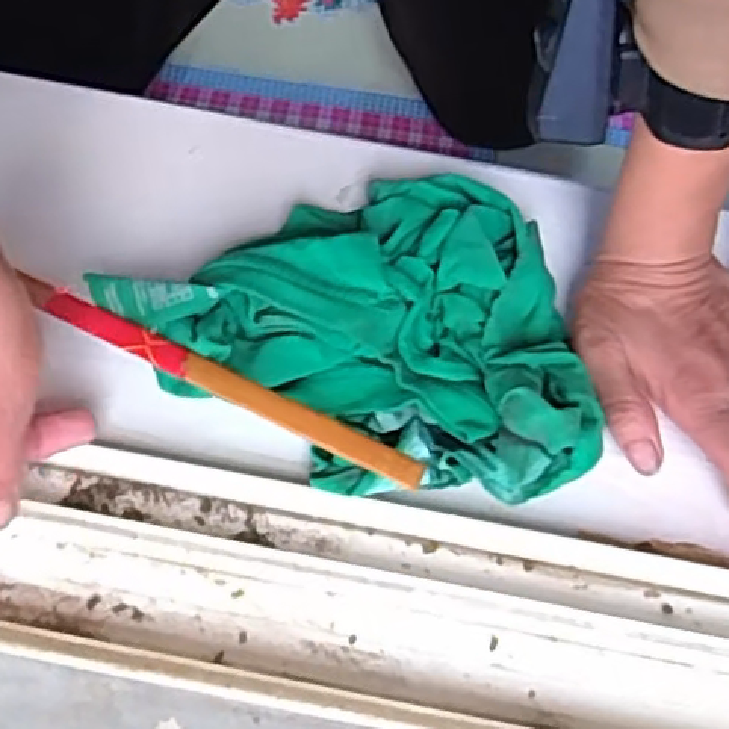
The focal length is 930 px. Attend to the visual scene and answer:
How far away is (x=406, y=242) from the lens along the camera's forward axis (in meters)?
0.447

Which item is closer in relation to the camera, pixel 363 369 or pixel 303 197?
pixel 363 369

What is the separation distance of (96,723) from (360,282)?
0.721ft

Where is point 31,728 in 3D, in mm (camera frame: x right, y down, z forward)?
(-137, 151, 419)

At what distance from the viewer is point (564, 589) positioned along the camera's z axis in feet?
1.336

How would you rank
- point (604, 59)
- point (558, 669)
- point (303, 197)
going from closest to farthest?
point (604, 59) → point (558, 669) → point (303, 197)

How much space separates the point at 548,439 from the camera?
38.7 cm

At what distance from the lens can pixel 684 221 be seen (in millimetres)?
397

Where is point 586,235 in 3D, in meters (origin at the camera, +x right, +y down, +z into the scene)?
(0.118, -0.069, 0.478)

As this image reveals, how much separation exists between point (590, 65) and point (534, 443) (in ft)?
0.518

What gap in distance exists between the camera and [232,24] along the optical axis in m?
0.733

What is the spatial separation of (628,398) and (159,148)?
0.907ft

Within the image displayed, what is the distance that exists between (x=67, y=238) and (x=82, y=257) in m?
0.013

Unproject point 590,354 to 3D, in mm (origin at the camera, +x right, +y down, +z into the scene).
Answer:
(103, -5, 409)

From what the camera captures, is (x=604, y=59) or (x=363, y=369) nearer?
(x=604, y=59)

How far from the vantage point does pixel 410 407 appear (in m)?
0.419

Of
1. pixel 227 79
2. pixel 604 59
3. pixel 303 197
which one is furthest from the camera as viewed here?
pixel 227 79

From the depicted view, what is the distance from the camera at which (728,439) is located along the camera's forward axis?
0.388 m

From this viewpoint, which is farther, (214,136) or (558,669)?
(214,136)

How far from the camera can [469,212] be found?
44.2 cm

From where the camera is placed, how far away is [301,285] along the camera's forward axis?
1.397 feet

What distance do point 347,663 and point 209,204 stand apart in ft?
0.775

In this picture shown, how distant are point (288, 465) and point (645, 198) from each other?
0.201 metres
